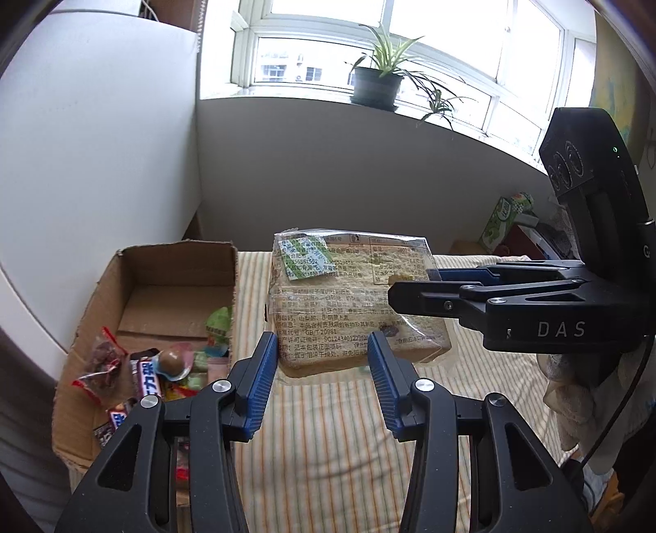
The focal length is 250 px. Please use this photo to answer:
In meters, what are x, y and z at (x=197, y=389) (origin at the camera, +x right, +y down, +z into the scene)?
(-0.114, 0.105, 0.189)

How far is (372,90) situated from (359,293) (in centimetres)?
67.0

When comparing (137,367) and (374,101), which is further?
(374,101)

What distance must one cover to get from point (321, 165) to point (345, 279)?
62.3cm

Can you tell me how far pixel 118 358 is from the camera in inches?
6.76

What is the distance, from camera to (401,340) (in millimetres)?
128

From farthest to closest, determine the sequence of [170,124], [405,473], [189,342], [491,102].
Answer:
[491,102] > [170,124] > [189,342] > [405,473]

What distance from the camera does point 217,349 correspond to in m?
0.220

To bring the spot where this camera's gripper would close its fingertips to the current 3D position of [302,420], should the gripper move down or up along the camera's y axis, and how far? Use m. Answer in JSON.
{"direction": "down", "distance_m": 0.099}

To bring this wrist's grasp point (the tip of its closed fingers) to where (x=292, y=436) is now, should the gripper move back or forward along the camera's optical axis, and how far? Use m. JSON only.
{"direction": "forward", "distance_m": 0.055}

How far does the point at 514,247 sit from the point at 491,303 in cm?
98.4

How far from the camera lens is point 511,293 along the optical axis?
0.278ft

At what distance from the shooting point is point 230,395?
72 mm

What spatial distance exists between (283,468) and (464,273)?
0.208 m

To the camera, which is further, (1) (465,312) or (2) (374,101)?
(2) (374,101)

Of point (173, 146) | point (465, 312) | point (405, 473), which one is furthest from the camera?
point (173, 146)

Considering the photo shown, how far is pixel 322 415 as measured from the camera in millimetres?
205

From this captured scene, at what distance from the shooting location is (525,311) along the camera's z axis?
0.208 feet

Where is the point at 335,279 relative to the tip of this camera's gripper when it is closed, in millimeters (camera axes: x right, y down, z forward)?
(7, -31, 10)

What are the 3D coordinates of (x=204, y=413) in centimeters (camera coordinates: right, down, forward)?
(-3.5, 4.2, 6.0)

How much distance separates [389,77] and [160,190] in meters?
0.631

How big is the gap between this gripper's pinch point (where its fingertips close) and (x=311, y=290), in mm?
26

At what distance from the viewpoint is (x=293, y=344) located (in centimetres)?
11.7

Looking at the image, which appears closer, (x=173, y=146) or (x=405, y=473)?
(x=405, y=473)

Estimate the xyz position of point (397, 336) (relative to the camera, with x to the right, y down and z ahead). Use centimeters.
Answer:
(4.0, 3.5, 12.9)

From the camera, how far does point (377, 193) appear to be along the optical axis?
766mm

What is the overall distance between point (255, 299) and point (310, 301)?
7.13 inches
